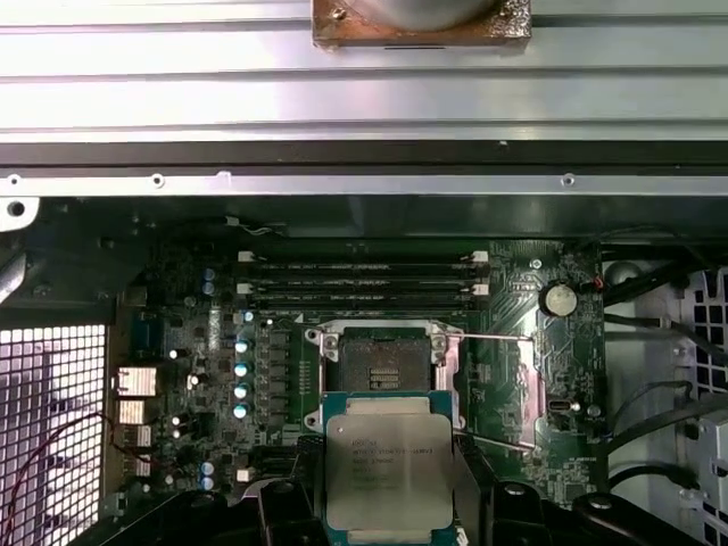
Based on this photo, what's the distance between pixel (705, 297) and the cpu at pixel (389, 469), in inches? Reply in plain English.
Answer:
The distance is about 10.1 inches.
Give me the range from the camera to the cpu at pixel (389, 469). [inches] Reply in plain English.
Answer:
The depth is 5.9 inches.
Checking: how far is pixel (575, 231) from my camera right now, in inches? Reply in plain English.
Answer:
I'd estimate 10.8 inches.
